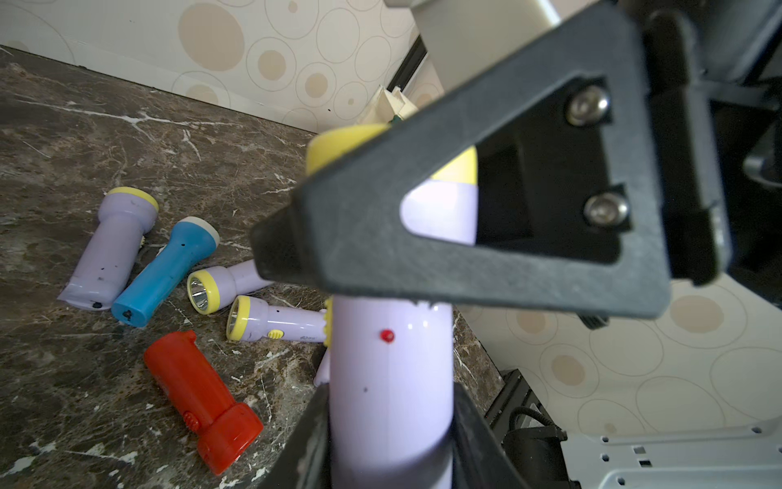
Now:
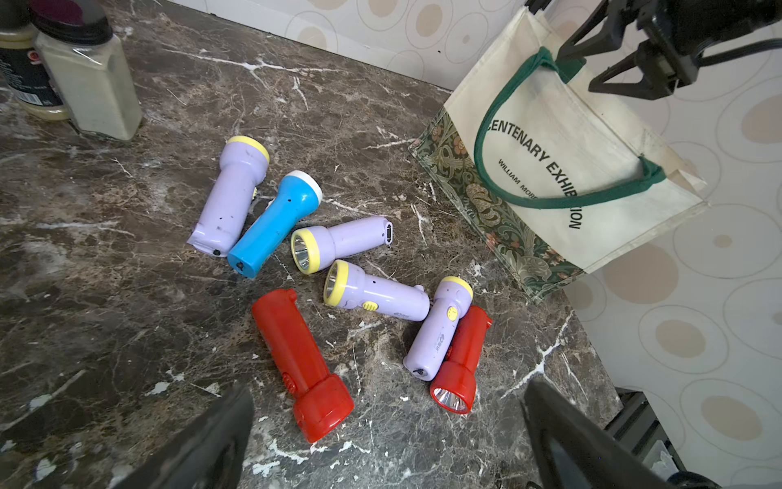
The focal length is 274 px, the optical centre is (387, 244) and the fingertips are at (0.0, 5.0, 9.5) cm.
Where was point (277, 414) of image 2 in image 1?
[179, 460]
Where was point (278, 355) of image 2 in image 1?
[177, 396]
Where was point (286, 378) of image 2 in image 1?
[188, 416]
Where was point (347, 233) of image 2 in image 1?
[248, 270]
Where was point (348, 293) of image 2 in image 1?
[251, 325]
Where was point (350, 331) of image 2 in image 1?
[258, 363]
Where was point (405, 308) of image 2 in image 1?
[311, 331]
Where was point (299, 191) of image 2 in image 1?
[194, 235]
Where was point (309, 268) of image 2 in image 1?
[208, 308]
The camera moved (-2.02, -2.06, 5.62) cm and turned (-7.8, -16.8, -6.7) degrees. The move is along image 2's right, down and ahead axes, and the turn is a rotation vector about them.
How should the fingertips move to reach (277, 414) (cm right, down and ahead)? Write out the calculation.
Same point in image 1: (179, 460)
Lens distortion: small
With the camera's turn undone = (179, 460) rotated by (7.8, 16.8, 6.7) degrees = (280, 363)
Shift in y = 363 - 414 = -51 px
Pixels from centre = 363 - 244 = 119 px
Depth = (focal length * move down - pixels from centre * move ahead) / shift = (274 * (-2.06) - 119 * 5.62) / (-51) = (-564.44 - 668.78) / (-51) = -1233.22 / (-51) = 24.2 cm
Right of the camera ≈ -9.6 cm
Down from the camera ≈ 14.2 cm
Offset = (right, down, depth) - fingertips = (-9.6, 14.2, 24.2) - (0.0, 5.0, 9.5) = (-9.6, 9.2, 14.7) cm
Between the fingers? no
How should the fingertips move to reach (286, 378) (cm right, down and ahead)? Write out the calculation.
Same point in image 1: (188, 416)
Lens distortion: small
With the camera's turn undone = (188, 416) rotated by (7.8, 16.8, 6.7) degrees = (287, 333)
Shift in y = 333 - 378 = -45 px
Pixels from centre = 333 - 244 = 89 px
Depth = (focal length * move down - pixels from centre * move ahead) / shift = (274 * (-2.06) - 89 * 5.62) / (-45) = (-564.44 - 500.18) / (-45) = -1064.62 / (-45) = 23.7 cm
Right of the camera ≈ -8.7 cm
Down from the camera ≈ 10.8 cm
Offset = (right, down, depth) - fingertips = (-8.7, 10.8, 23.7) - (0.0, 5.0, 9.5) = (-8.7, 5.8, 14.2) cm
Between the fingers? no
